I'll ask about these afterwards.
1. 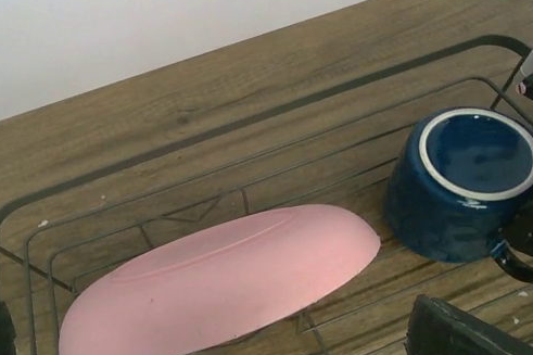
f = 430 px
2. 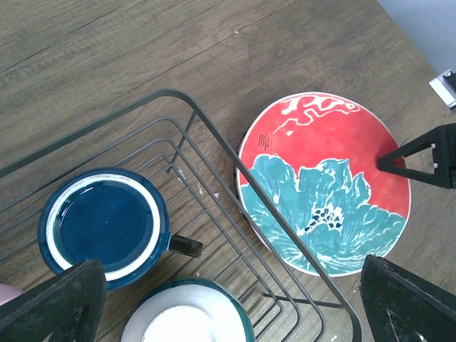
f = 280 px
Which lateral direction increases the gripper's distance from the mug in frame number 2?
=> right
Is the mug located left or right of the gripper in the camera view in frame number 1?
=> right
